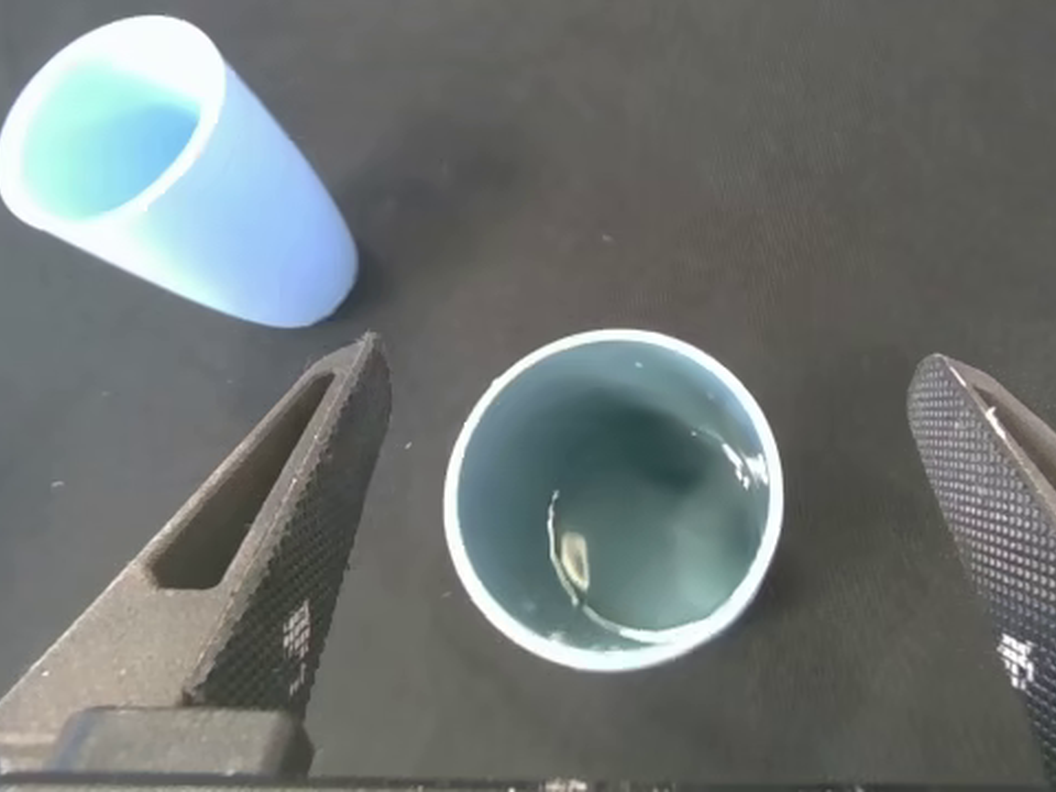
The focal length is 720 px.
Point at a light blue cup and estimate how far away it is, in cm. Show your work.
Location: (104, 185)
Edge pixels: (143, 276), (238, 77)
Size in pixels = sqrt((238 - 143)^2 + (276 - 77)^2) = 221 px
True size: about 7.1 cm
Depth = focal length * true size / size in pixels = 720 * 7.1 / 221 = 23.1 cm
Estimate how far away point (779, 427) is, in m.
0.241
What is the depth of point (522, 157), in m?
0.301
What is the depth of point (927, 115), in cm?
26.9
